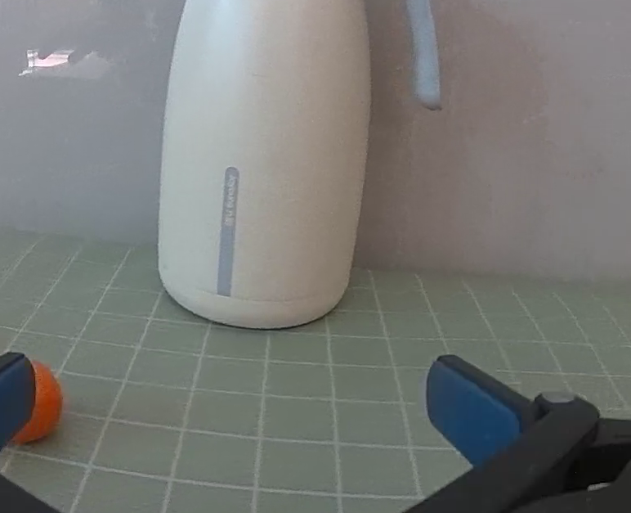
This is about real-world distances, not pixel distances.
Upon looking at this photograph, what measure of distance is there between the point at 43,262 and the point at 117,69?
160 mm

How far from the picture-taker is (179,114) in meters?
0.347

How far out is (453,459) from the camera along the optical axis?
0.285m

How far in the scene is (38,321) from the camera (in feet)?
1.138

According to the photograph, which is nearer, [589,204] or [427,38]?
[427,38]

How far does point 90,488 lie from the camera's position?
0.235m

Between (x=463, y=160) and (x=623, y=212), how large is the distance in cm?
16.2

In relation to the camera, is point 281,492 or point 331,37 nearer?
point 281,492

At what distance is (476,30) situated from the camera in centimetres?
43.2

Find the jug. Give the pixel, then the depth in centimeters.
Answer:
[268, 152], 33.3 centimeters

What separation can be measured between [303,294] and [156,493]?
16.5 centimetres

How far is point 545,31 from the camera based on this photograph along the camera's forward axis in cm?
43.3

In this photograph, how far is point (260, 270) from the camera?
1.169ft

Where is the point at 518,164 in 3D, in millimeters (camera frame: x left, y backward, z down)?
(-166, -472, -72)

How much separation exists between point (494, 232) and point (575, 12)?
192 millimetres

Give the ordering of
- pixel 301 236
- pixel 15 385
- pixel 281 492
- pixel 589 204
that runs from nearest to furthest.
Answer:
pixel 15 385 → pixel 281 492 → pixel 301 236 → pixel 589 204

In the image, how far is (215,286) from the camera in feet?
1.187

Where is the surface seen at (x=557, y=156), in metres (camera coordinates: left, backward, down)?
(-0.201, -0.470, -0.079)
